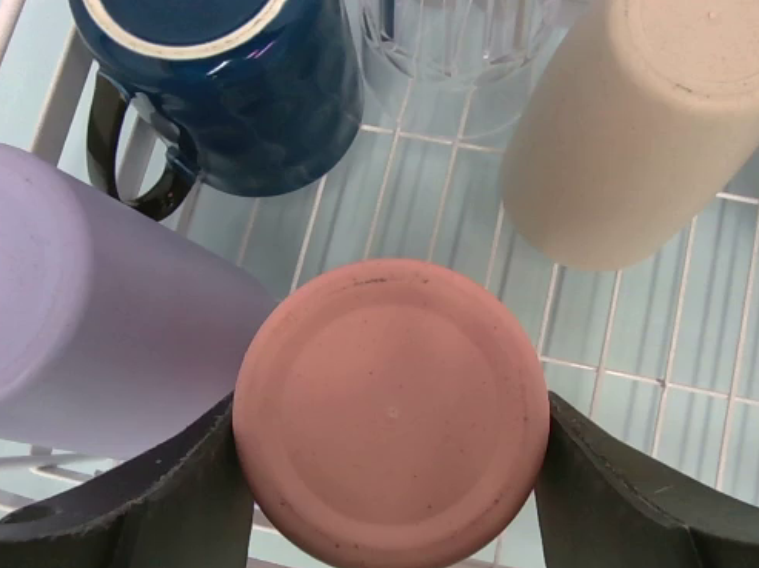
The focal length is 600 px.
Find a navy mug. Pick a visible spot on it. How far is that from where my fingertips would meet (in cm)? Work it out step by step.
Where the fingertips would meet: at (397, 404), depth: about 14.9 cm
Navy mug: at (233, 56), depth: about 17.7 cm
Forward = object depth - fingertip depth = 17.7 - 14.9 = 2.8 cm
Right of the fingertips: about -4.9 cm
Down from the fingertips: about -10.0 cm
Straight-line distance = sqrt(forward^2 + right^2 + down^2) = sqrt(2.8^2 + (-4.9)^2 + (-10.0)^2) = 11.5 cm
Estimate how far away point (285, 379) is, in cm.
11.6
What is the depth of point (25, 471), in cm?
28.1
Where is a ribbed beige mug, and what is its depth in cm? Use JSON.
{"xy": [675, 74], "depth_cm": 14.8}
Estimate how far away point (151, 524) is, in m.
0.08
